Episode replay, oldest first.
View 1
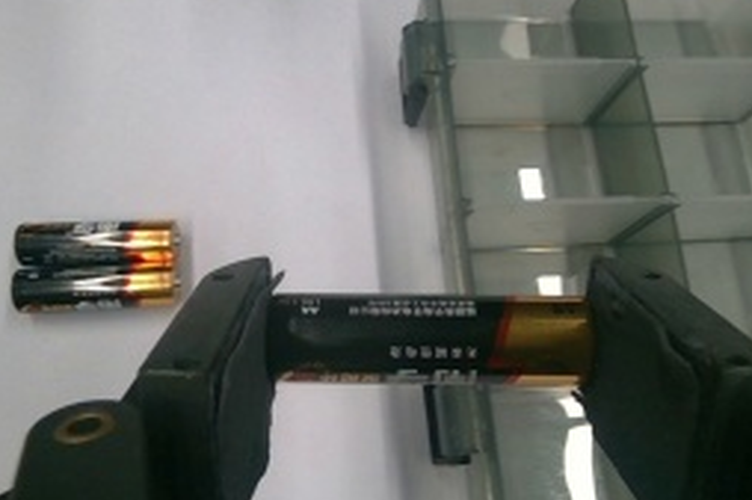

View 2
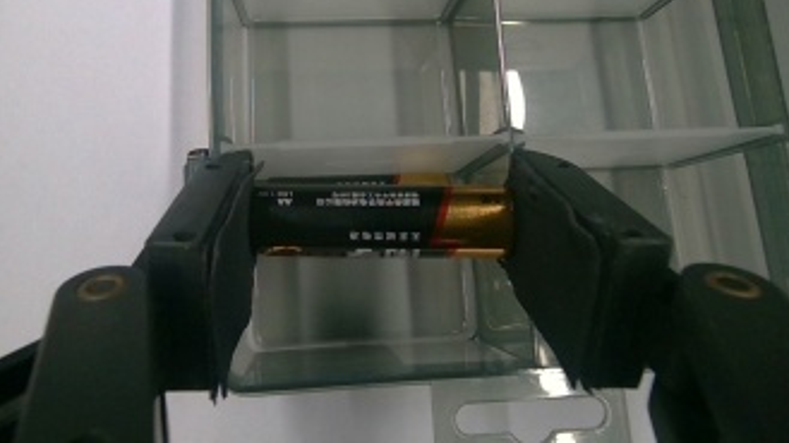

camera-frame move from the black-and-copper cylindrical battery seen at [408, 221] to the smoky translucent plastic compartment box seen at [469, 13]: 2.4 cm right, 4.9 cm up and 5.4 cm forward
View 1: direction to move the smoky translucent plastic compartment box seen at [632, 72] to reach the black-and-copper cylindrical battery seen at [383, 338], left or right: left
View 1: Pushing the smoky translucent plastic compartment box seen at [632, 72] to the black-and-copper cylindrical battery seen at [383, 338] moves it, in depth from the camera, closer
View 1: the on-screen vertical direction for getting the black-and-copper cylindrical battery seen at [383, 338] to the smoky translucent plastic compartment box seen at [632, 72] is up
